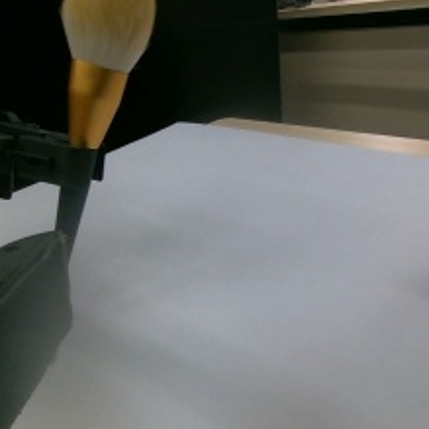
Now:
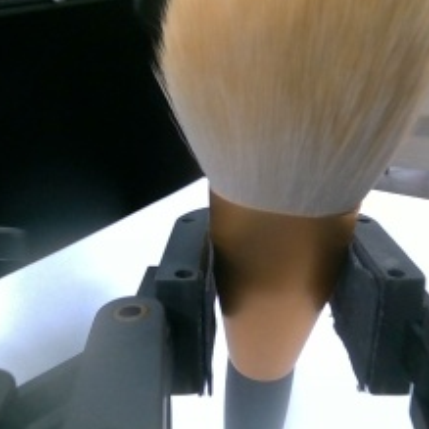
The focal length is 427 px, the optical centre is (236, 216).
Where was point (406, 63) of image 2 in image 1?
moved
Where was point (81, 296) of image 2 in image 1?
hidden
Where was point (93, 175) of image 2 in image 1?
hidden
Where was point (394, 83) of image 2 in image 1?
moved
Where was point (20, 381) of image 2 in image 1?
hidden
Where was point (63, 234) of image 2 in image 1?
hidden
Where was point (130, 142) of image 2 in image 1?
hidden
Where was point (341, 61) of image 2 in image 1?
out of view
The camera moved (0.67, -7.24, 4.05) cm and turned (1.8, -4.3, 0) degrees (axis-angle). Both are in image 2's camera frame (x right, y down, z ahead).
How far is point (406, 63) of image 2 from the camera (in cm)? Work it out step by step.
Match in image 1: it moved, so can't triangulate
Depth by eye ≈ 6.1 cm
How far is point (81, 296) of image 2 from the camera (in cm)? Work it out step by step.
Match in image 1: hidden, so can't triangulate
Depth by eye ≈ 43.3 cm
